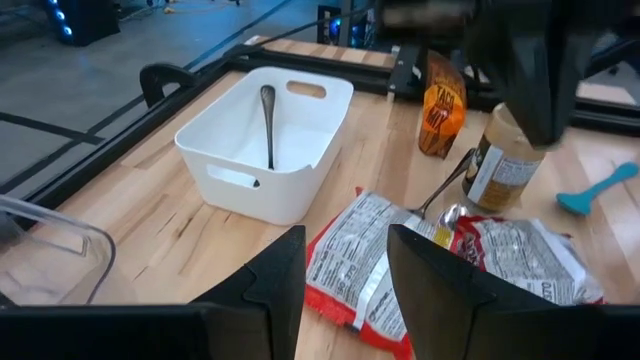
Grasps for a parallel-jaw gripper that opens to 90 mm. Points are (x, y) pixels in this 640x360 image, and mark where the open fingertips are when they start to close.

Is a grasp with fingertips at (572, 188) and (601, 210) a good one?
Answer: Yes

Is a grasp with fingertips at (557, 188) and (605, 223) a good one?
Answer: Yes

